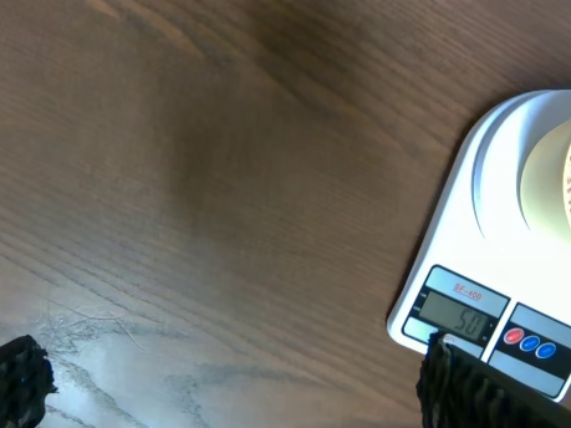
### does the bowl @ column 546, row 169 fall within 0.48 meters of gripper tips
Return a boolean.
true

### Could you tell me how far to the left or right the scale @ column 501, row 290 is from the fingers?
0.189 meters to the right

### Along the gripper's pointing direction, how far is the fingertip plane from the scale?
0.166 meters

